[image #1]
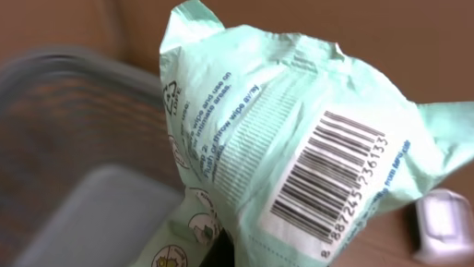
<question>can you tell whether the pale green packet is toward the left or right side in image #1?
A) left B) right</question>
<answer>B)</answer>
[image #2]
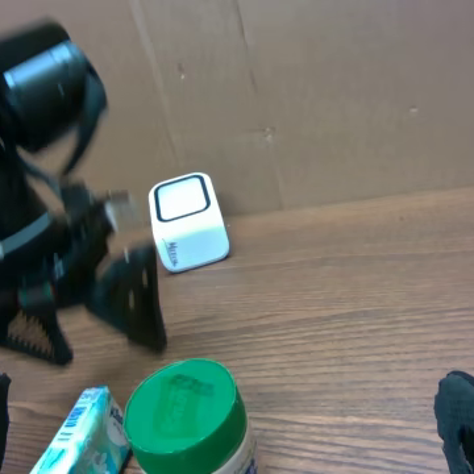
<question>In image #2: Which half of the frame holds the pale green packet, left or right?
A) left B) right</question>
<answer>A)</answer>
